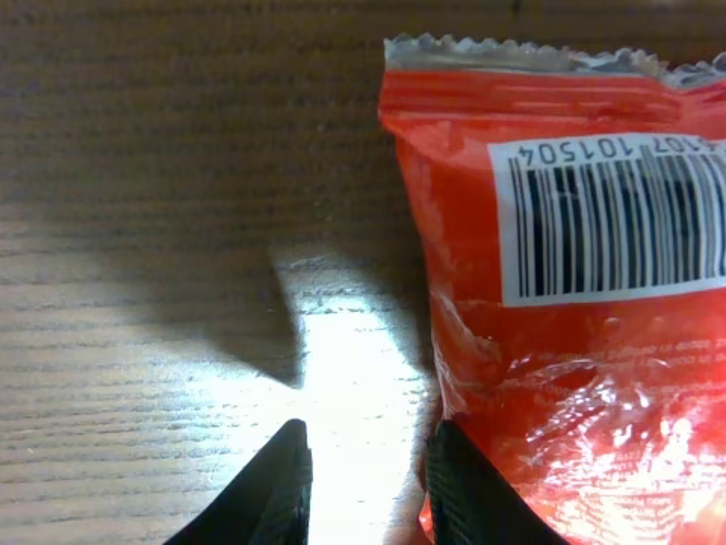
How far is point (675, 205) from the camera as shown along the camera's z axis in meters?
0.072

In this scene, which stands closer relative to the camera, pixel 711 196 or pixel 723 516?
pixel 711 196

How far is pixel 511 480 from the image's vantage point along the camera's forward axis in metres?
0.093

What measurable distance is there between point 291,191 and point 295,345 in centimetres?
3.3

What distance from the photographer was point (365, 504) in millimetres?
123

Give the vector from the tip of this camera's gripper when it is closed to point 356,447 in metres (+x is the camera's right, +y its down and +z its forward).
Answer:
(-0.001, 0.007, 0.020)

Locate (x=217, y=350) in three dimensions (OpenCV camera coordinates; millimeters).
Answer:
(-30, 16, 101)

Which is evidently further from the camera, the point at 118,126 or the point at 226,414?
the point at 226,414

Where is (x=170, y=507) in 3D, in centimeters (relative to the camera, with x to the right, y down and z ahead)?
(-4.6, 5.7, 11.7)

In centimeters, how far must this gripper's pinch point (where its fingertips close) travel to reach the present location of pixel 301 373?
2.0

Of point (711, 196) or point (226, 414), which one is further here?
point (226, 414)

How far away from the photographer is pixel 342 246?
9.4 centimetres

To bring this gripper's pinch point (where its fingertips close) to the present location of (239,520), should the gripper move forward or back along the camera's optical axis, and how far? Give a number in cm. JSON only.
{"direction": "back", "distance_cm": 3.5}

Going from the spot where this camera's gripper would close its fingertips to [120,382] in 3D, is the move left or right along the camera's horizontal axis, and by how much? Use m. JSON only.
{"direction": "left", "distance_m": 0.050}

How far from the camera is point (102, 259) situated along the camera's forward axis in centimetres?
9.1

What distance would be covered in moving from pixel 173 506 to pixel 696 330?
0.383 feet

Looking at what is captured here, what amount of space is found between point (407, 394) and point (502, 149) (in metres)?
0.059

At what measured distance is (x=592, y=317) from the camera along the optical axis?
0.077m

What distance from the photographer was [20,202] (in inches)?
3.36

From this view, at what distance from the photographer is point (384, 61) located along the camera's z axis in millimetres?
82

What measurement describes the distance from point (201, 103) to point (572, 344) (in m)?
0.073

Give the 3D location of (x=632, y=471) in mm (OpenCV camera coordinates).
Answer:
(51, 38, 92)

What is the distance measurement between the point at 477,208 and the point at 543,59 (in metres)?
0.029

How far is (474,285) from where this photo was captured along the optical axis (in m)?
0.078
